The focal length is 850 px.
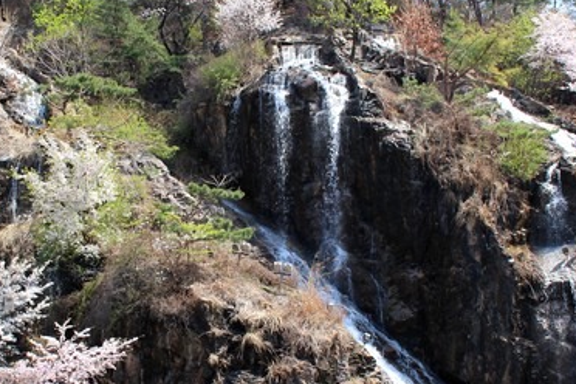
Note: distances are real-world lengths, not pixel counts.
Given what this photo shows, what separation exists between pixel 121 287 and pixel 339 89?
9966 millimetres

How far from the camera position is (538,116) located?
29.2 m

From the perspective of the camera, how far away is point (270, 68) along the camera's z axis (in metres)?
27.0

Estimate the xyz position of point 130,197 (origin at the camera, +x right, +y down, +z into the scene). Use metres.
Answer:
(-4.12, 0.15, 22.08)

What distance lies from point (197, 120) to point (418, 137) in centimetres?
789

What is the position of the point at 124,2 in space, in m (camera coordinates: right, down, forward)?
(-5.97, -6.90, 31.01)

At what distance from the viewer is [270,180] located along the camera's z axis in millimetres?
25147

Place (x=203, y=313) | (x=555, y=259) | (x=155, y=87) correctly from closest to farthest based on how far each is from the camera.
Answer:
(x=203, y=313) < (x=555, y=259) < (x=155, y=87)

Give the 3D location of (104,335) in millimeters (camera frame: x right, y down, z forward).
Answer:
(-4047, 3159, 18429)

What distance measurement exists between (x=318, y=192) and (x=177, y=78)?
9.74m

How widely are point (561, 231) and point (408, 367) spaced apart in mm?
5431

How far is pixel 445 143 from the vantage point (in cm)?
2363

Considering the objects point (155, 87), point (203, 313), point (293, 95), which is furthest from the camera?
point (155, 87)

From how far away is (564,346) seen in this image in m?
20.0

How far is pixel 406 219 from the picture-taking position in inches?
909

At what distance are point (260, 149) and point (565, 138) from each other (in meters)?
9.05

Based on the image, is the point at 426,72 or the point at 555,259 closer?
the point at 555,259

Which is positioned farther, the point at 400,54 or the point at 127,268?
the point at 400,54

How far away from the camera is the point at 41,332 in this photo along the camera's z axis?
19.0m

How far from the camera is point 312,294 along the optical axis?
19674 millimetres

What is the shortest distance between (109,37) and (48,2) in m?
6.32

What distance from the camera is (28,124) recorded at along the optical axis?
84.7 feet

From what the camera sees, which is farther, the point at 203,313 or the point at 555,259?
the point at 555,259
